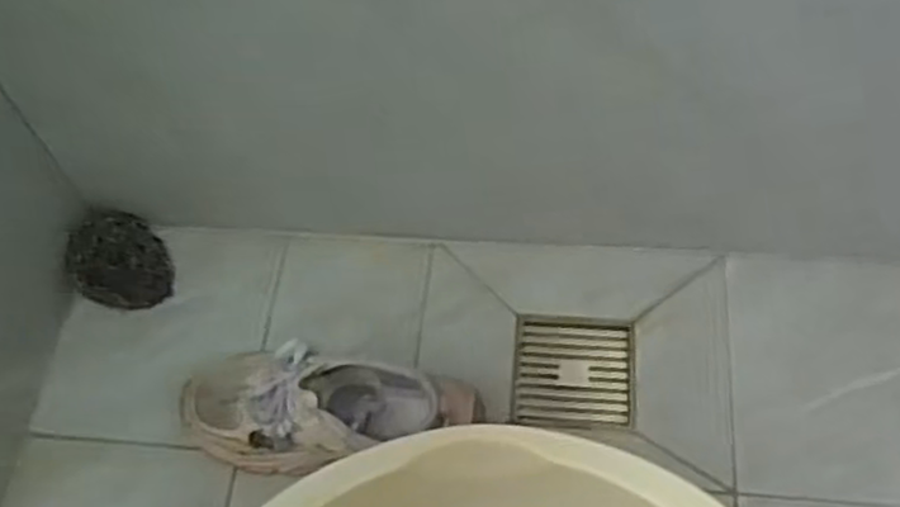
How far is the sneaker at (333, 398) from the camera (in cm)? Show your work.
Opposite edges: (203, 450), (460, 381)
Physical span across the view ≈ 21.3 cm
Span in pixels = √((460 − 203)² + (450 − 381)²) = 266 px
Focal length ≈ 920 px
Depth = focal length × physical span / span in pixels = 920 × 21.3 / 266 = 73.7 cm
